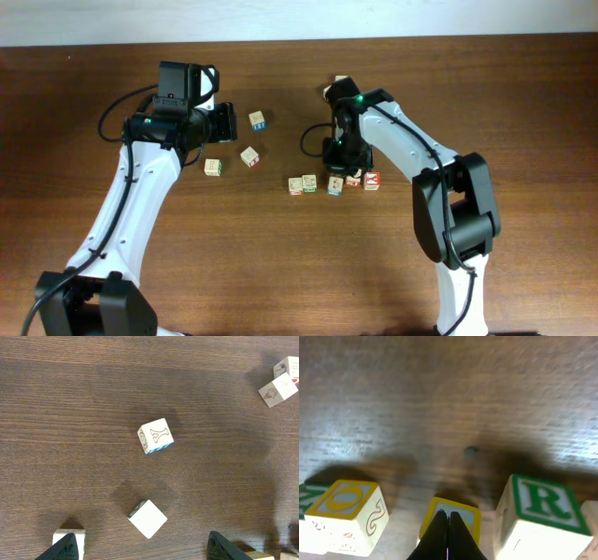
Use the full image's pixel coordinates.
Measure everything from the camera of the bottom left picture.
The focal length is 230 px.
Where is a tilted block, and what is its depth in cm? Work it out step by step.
Location: (147, 517)
Endpoints: (136, 507), (158, 529)
Apparent size = √((158 − 136)² + (529 − 507)²) = 31 px
Physical size ≈ 3.4 cm
Depth = focal length × physical size ÷ apparent size = 230 × 3.4 ÷ 31 = 25.2 cm
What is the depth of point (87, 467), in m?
0.27
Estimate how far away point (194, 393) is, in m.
0.32
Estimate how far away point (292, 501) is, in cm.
31.8
